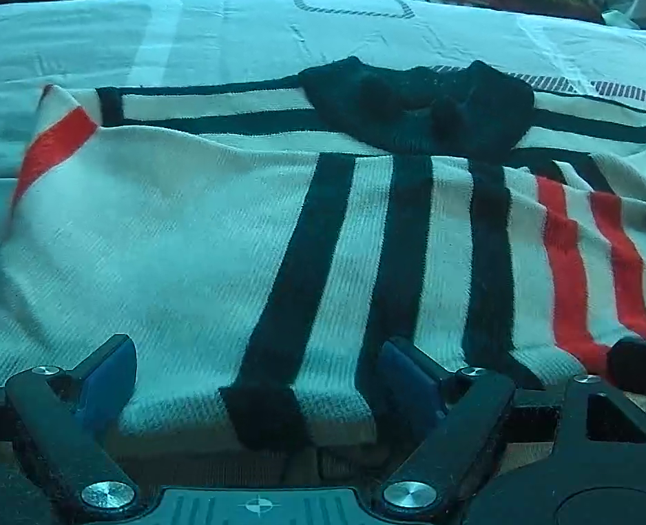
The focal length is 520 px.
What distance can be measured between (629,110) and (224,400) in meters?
0.362

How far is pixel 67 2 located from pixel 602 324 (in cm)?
49.3

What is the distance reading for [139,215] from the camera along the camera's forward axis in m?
0.216

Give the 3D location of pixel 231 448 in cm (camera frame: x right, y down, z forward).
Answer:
(-2.5, 5.3, 13.9)

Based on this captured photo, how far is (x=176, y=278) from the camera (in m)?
0.190

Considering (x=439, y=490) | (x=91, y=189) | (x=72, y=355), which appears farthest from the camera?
(x=91, y=189)

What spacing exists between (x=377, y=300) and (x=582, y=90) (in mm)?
302

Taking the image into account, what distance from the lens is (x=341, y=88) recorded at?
0.983 ft

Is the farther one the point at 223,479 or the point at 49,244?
the point at 49,244

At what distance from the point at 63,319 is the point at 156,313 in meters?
0.036

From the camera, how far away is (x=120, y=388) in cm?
13.0

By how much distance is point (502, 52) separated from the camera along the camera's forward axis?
1.282 feet

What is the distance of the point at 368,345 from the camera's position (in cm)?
17.1

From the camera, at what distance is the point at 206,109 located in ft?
0.919

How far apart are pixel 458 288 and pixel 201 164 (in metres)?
0.133

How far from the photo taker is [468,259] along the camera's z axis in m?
0.205

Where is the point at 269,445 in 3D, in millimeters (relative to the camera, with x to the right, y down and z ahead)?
(-14, 53, 141)

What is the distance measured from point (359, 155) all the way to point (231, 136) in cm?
6.9

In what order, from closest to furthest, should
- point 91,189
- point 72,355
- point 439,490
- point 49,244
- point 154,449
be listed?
point 439,490, point 154,449, point 72,355, point 49,244, point 91,189

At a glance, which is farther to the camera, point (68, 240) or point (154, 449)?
point (68, 240)

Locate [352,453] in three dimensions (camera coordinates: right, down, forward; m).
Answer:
(0.010, 0.059, 0.153)

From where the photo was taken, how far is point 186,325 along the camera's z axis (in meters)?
0.173
